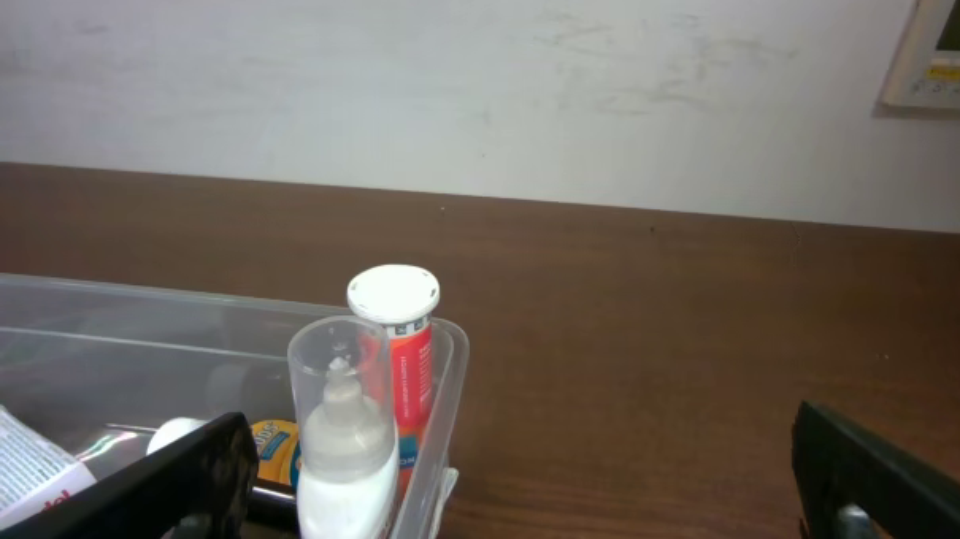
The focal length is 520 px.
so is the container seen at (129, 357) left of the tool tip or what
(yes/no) yes
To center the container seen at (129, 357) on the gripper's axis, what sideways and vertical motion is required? left by 0.202 m, down by 0.095 m
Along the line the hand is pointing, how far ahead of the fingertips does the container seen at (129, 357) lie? 0.153 m
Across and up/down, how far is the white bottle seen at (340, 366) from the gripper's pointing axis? left by 0.049 m, down by 0.024 m
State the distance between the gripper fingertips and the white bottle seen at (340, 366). 0.076 m
